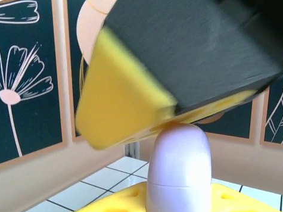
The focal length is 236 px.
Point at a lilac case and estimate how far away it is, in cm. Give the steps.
Location: (178, 187)
Opposite edges: (146, 188), (210, 188)
Size in pixels = 210 − 146 = 64 px
Actual size ≈ 1.9 cm
Depth = focal length × actual size / size in pixels = 236 × 1.9 / 64 = 7.0 cm
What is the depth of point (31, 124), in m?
0.53
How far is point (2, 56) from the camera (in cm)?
46.3
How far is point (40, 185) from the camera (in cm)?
56.2
